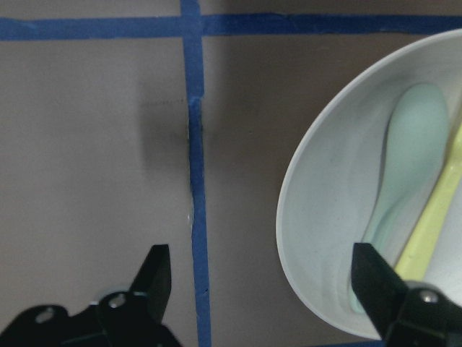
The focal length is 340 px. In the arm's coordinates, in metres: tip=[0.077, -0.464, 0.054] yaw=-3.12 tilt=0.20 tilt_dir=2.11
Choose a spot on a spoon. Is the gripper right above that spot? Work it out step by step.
Spoon: at (417, 133)
Spot straight below the gripper: (247, 200)
Offset right in the picture ≈ 0.100 m
Offset up in the picture ≈ 0.040 m
Picture right, in the arm's axes = (cos(yaw), sin(yaw)) = (cos(-3.12), sin(-3.12)) = (-1.000, -0.022)
Picture up, in the arm's axes = (-sin(yaw), cos(yaw)) = (0.022, -1.000)
Move = offset right × picture right + offset up × picture up = 0.100 × (-1.000, -0.022) + 0.040 × (0.022, -1.000) = (-0.099, -0.042) m
Goal = tip + move = (0.077, -0.464) + (-0.099, -0.042) = (-0.022, -0.506) m
Distance to move = √((-0.099)² + (-0.042)²) = 0.108 m
Lined up (within 0.02 m)? 0.108 ≥ 0.02, so no
